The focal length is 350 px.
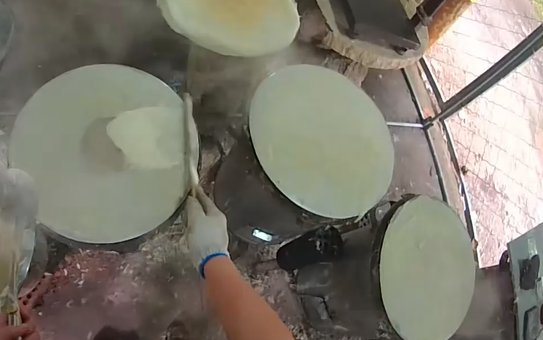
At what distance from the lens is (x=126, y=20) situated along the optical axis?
1825 mm

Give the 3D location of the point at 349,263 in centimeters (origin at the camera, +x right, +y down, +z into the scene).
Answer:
(22.1, 25.2, 92.2)

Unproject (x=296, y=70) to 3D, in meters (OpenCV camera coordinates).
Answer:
(0.065, -0.239, 0.832)

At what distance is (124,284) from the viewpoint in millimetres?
1270

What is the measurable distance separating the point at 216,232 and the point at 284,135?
0.283m

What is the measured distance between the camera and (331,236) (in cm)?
103.4

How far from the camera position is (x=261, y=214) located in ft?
3.527

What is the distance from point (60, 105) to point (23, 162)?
14.1cm

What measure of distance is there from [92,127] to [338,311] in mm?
804

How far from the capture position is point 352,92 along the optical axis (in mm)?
840

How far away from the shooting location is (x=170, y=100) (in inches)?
28.10

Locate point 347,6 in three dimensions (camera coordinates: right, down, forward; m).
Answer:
(0.285, -0.548, 1.096)

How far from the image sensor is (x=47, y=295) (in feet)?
3.637

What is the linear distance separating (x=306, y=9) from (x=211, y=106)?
65.7 cm

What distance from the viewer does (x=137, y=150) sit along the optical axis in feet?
2.130

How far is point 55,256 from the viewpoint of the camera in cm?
118.5
